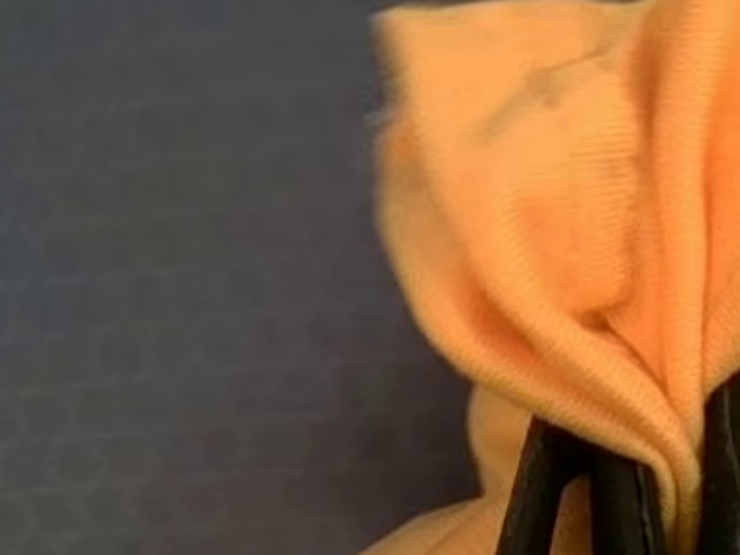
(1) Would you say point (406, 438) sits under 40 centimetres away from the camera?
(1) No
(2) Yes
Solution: (2)
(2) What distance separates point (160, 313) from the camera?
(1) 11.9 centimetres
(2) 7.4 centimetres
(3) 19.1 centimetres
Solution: (3)
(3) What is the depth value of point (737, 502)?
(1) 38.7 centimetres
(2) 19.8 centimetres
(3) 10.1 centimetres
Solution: (3)
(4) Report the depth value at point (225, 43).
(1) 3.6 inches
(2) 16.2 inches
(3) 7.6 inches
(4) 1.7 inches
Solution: (3)
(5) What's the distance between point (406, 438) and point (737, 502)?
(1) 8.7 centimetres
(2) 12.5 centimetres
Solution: (1)
